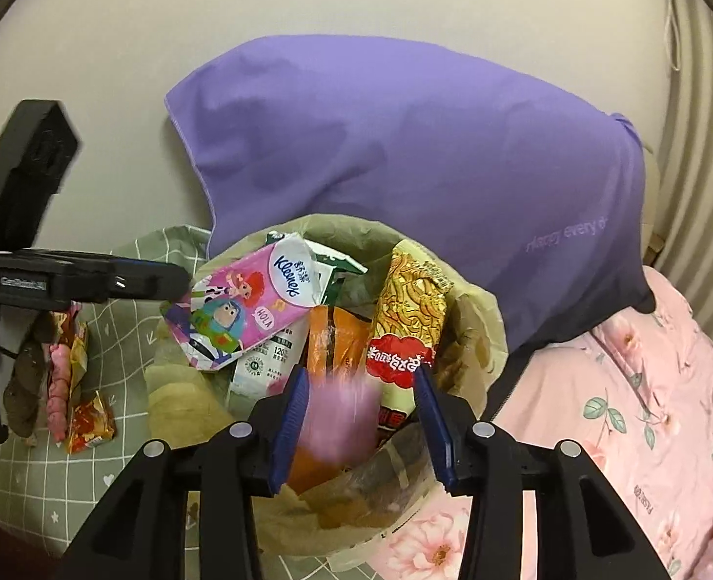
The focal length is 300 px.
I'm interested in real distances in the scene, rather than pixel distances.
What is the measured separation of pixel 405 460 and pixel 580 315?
677 millimetres

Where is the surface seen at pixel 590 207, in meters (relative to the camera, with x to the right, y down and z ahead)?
(0.443, -0.161, 0.432)

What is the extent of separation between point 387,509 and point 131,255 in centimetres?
41.5

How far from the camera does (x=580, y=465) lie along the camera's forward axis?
0.054 meters

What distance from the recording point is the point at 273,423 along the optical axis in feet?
0.271

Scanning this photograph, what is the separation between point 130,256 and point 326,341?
1.145 ft

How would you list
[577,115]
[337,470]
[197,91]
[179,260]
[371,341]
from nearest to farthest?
[337,470] → [371,341] → [197,91] → [179,260] → [577,115]

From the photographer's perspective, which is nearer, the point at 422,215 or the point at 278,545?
the point at 278,545

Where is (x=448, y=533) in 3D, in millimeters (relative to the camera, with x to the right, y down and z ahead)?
(109, 288, 260)

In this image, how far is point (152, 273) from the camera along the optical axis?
0.121 metres

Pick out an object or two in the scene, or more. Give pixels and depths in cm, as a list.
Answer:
- gold noodle packet (409,321): 15.2 cm
- green checked bedsheet (131,311): 28.5 cm
- purple pillow (433,165): 29.0 cm

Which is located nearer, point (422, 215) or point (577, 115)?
point (422, 215)

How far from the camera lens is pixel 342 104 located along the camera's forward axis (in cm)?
25.1

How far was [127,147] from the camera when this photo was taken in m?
0.270

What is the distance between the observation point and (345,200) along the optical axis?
0.915 feet

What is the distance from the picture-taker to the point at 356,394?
147mm

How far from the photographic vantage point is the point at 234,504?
50 mm

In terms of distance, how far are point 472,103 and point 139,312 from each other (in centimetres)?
45.9
